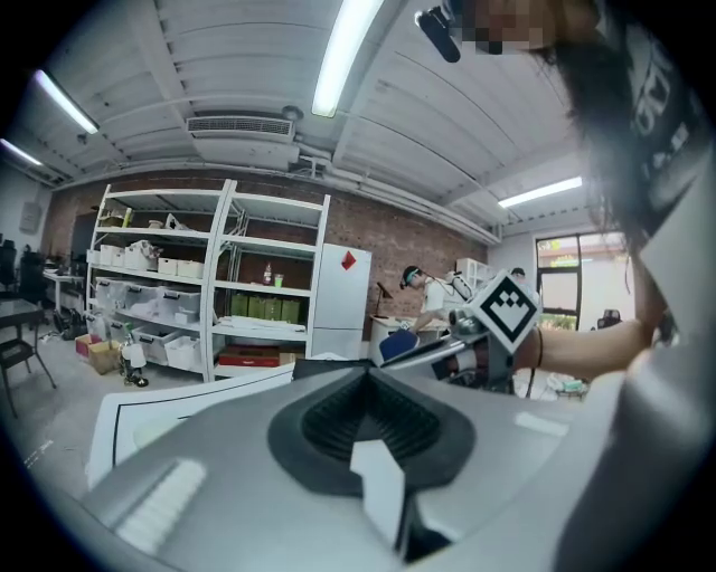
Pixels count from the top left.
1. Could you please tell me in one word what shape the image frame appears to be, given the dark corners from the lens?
Round
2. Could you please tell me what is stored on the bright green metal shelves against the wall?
The shelves are white, holding bins and boxes.
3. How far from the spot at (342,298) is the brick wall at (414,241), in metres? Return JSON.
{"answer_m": 1.75}
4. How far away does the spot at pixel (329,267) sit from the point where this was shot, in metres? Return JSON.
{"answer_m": 1.66}
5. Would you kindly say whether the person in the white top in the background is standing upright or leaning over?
The person in the white top is leaning over.
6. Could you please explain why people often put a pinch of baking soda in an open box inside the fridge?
Baking soda helps absorb unpleasant odours, keeping the fridge smelling fresh.
